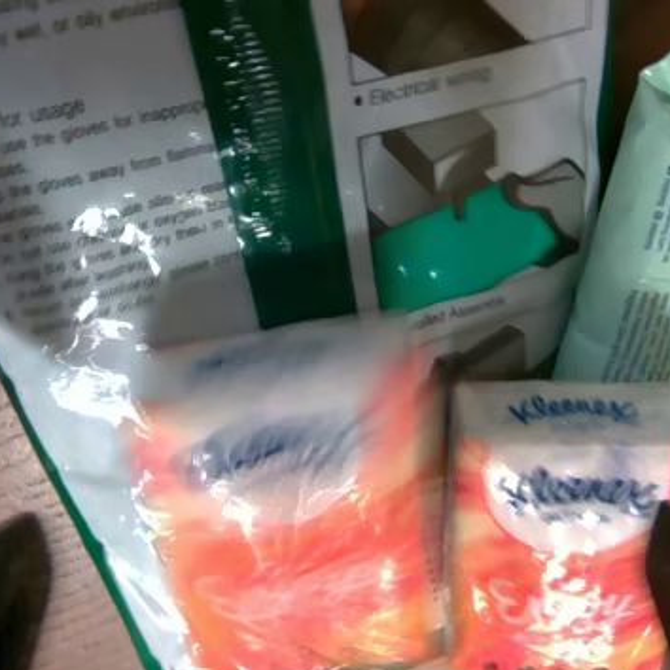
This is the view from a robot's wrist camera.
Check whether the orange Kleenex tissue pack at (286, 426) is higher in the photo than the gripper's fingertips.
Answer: Yes.
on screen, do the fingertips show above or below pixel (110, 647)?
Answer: In the 2D image, the fingertips are above pixel (110, 647).
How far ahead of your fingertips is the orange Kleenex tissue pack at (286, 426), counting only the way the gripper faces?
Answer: The orange Kleenex tissue pack at (286, 426) is 1.7 centimetres ahead.
